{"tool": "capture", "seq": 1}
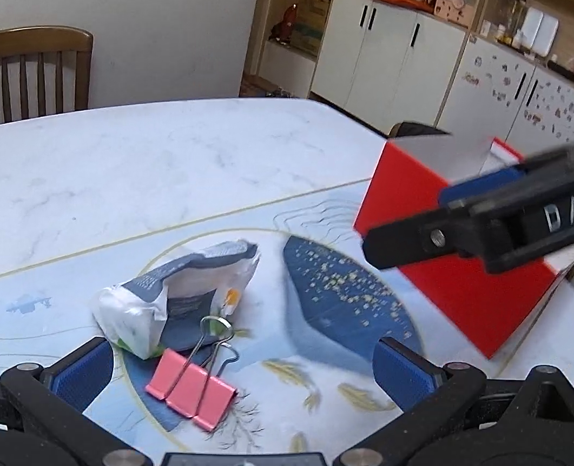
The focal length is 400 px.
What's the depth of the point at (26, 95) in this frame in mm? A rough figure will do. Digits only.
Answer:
939
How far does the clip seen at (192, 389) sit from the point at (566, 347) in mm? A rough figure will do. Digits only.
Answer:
412
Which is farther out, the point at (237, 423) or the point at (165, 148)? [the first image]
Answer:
point at (165, 148)
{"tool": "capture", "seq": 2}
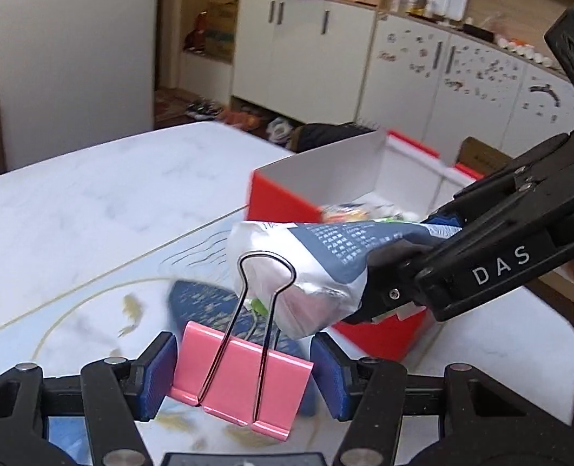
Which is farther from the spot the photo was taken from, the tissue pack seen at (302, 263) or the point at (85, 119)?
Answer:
point at (85, 119)
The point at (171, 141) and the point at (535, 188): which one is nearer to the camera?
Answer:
point at (535, 188)
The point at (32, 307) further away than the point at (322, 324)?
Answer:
yes
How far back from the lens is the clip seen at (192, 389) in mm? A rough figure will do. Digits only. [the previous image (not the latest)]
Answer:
228
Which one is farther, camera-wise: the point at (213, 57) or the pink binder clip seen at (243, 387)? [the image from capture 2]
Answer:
point at (213, 57)
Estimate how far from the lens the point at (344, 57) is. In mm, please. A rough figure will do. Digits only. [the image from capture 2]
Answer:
2134
